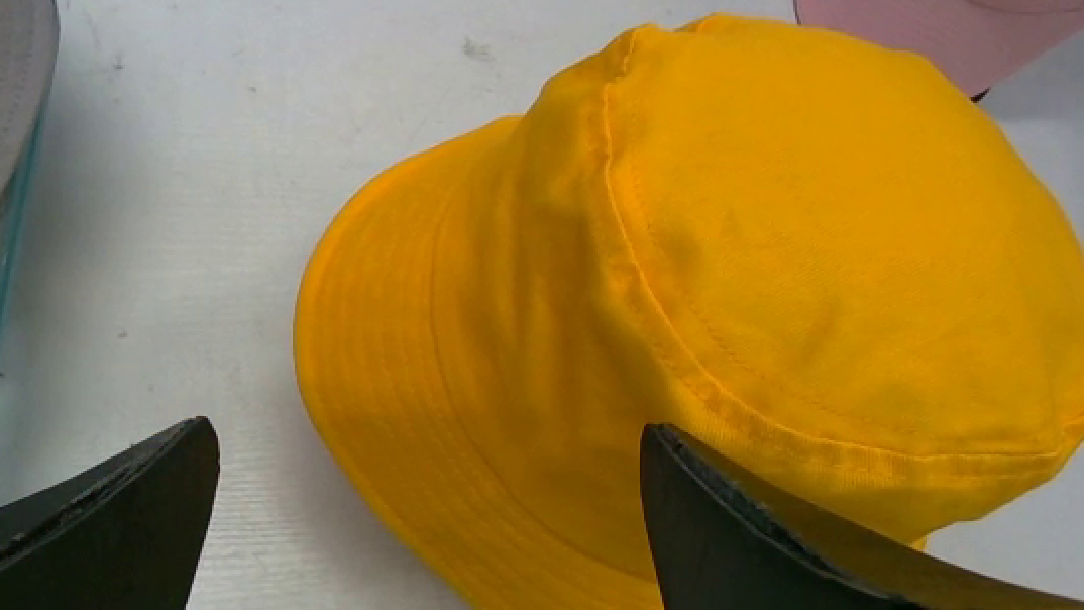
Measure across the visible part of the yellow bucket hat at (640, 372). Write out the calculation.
Real span ≈ 20.3 cm
Opposite edges: (391, 530), (1008, 141)
Apparent span = √((1008 − 391)² + (530 − 141)²) = 729 px
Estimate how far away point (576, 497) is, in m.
0.209
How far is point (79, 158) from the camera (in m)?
0.375
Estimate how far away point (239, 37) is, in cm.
42.1
